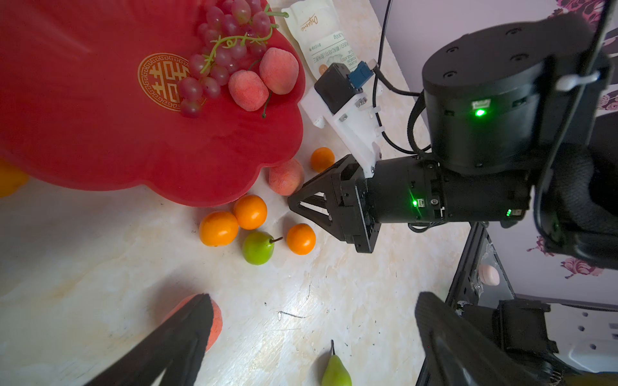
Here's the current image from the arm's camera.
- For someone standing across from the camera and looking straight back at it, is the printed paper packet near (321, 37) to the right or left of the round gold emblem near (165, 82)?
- Left.
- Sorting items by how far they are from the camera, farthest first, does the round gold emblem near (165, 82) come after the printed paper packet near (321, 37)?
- Yes.
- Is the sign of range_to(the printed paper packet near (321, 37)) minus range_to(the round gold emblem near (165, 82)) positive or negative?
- Positive.
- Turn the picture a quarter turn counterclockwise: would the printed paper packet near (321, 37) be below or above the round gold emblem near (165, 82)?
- Above.
